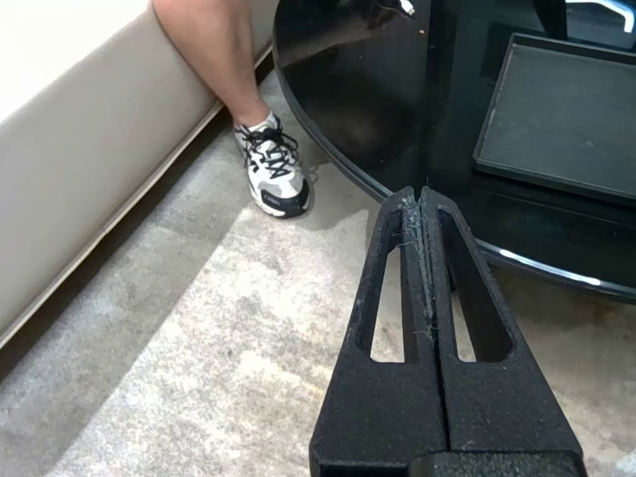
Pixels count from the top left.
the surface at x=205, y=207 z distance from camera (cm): 111.7
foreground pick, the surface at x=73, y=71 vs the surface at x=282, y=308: surface at x=73, y=71
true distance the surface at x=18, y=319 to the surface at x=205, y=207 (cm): 40.6
